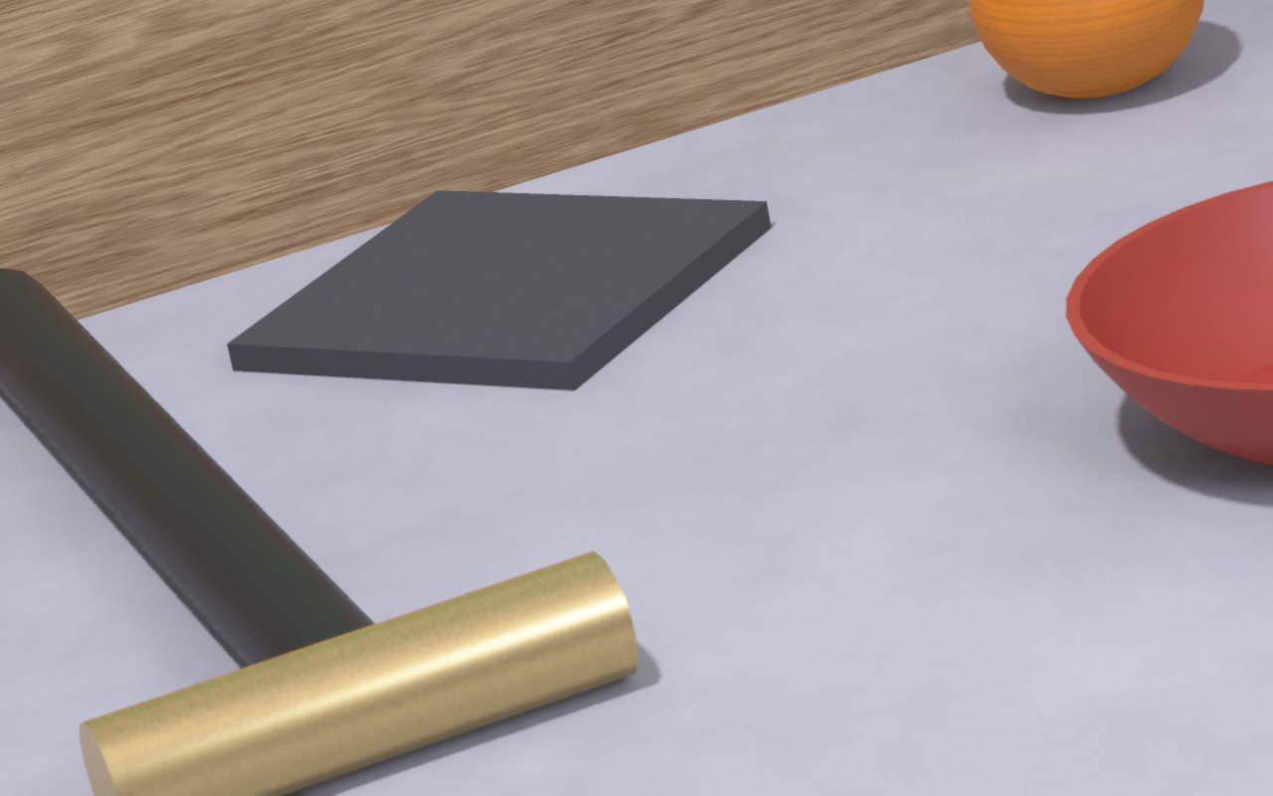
| viewer distance to the hammer located at (282, 606) | 973 millimeters |
| range to the tile located at (501, 289) | 1167 millimeters |
| closer to viewer the spot at pixel (567, 162) vs the spot at pixel (583, 327) | the spot at pixel (583, 327) |
| the spot at pixel (966, 677) distance from lens | 943 millimeters |
| 3D distance between the hammer located at (282, 606) and the tile located at (501, 289) | 210 millimeters |
| the spot at pixel (466, 244) distance to camera | 1201 millimeters |
| camera depth of the spot at pixel (1203, 213) | 1062 millimeters |
| 3D dist the spot at pixel (966, 677) to the spot at pixel (466, 244) | 295 millimeters |
